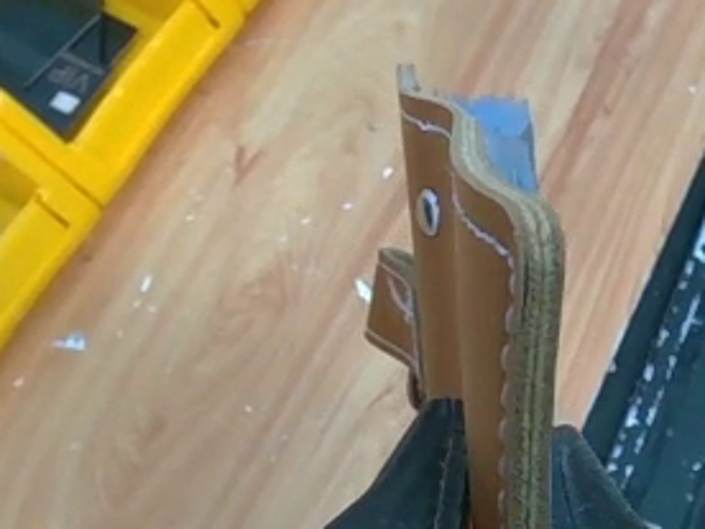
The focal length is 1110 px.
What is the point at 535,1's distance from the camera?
584 millimetres

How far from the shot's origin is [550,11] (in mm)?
581

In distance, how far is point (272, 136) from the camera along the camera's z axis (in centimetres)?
55.9

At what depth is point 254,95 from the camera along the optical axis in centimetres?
57.0

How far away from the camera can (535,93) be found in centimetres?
56.1

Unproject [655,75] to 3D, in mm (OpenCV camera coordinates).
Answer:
(158, -99, 562)

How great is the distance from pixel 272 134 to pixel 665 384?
0.227 metres

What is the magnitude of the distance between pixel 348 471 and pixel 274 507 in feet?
0.115

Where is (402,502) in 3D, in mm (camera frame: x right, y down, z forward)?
(5, 24, 112)

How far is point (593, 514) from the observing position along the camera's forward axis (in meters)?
0.105

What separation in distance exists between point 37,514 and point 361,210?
0.649ft

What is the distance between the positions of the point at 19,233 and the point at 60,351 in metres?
0.058

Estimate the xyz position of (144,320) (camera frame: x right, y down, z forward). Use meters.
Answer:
(-0.092, 0.026, 0.524)

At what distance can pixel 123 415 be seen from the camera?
19.92 inches

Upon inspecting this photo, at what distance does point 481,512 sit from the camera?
0.107m

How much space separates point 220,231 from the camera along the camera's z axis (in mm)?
539
